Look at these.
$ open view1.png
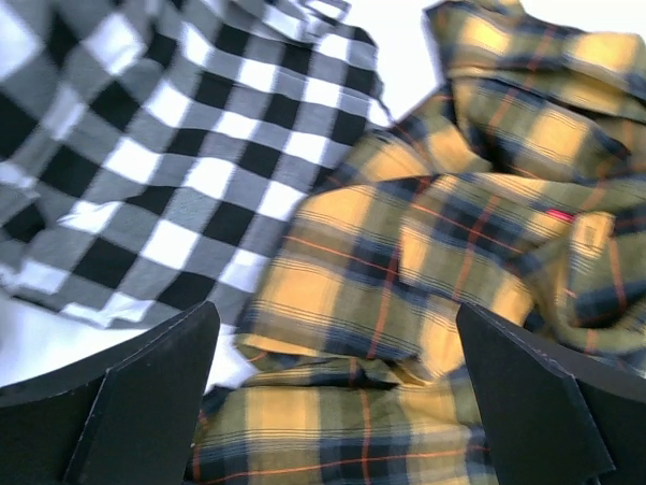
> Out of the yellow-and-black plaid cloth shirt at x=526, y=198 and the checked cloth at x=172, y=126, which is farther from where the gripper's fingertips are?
The checked cloth.
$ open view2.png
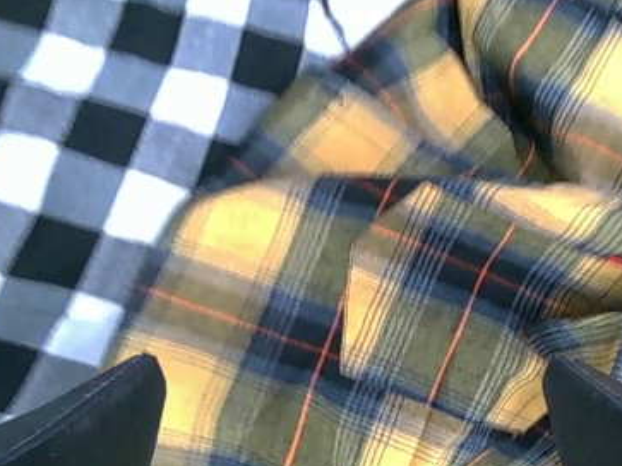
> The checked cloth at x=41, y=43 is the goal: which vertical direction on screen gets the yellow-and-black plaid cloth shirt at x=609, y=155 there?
Up.
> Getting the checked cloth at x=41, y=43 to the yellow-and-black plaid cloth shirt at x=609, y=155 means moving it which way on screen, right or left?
Right.
